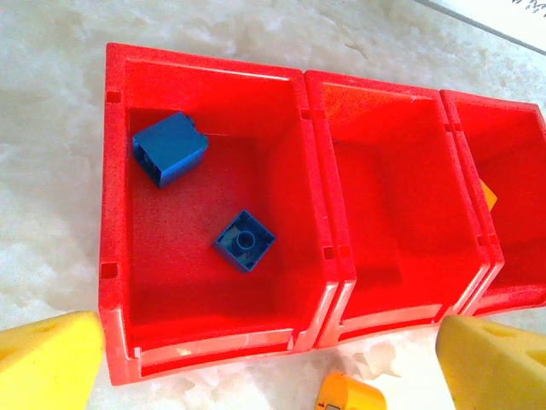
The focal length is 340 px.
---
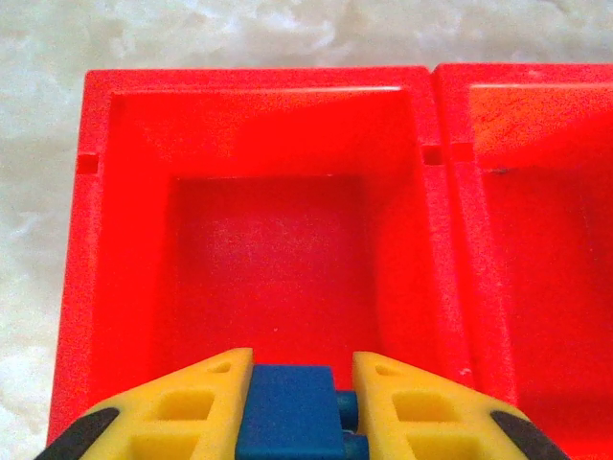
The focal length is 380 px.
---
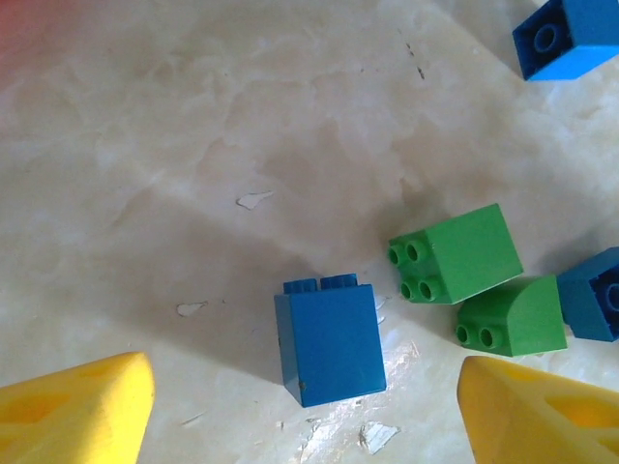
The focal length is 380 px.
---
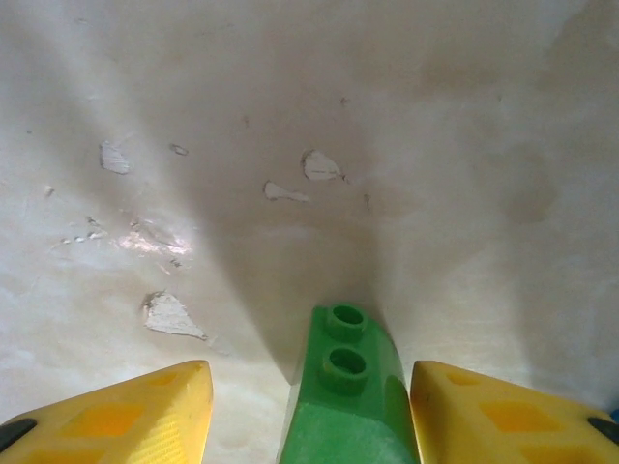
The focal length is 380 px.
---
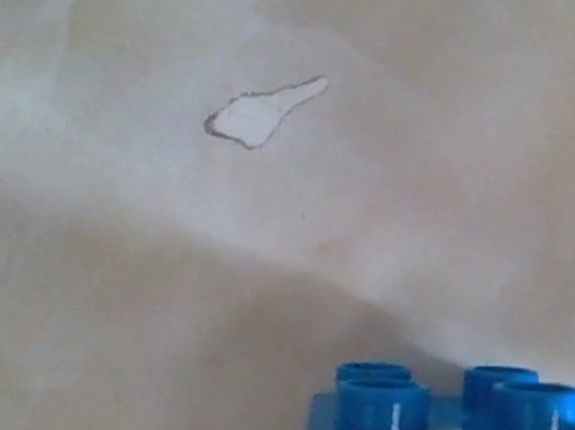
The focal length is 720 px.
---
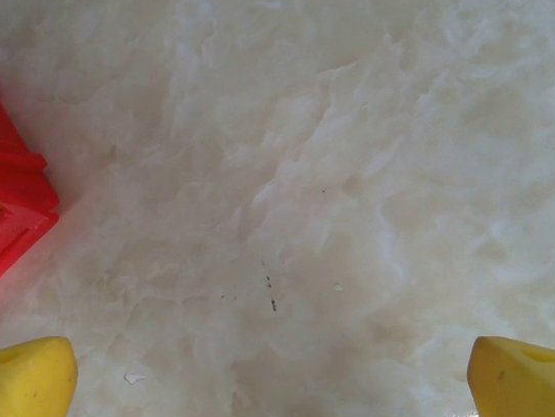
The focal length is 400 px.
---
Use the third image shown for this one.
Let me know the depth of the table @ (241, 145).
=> Around 16.9 centimeters
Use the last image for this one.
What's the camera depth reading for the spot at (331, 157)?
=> Around 23.2 centimeters
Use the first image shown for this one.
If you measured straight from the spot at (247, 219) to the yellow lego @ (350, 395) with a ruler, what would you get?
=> Around 13.2 centimeters
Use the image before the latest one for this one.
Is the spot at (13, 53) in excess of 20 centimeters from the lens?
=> No
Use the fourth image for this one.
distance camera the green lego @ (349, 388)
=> Around 7.3 centimeters
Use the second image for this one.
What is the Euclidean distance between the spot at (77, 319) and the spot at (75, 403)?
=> Around 2.3 centimeters
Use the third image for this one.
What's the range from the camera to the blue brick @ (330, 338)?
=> Around 13.2 centimeters
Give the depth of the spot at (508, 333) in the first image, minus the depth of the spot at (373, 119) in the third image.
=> -11.0 centimeters
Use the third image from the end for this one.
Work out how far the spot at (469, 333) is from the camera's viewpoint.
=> Around 9.4 centimeters
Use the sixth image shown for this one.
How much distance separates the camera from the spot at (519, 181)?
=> Around 20.3 centimeters
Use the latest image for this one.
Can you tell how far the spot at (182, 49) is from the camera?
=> Around 26.5 centimeters
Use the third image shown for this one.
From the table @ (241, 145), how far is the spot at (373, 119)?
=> Around 6.7 centimeters
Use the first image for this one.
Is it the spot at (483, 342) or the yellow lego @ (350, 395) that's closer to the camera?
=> The spot at (483, 342)
